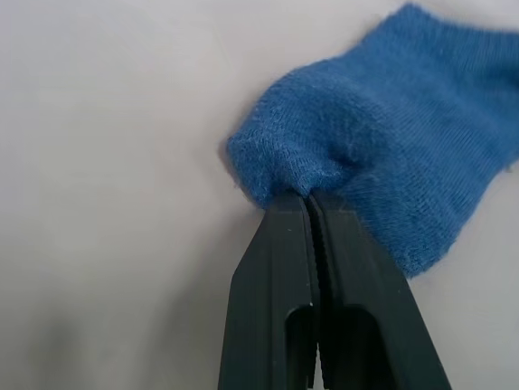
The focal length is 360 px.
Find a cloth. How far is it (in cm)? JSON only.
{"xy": [403, 125], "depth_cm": 11.2}
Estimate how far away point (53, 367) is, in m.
0.071
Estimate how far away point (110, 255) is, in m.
0.086
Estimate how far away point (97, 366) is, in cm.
7.2
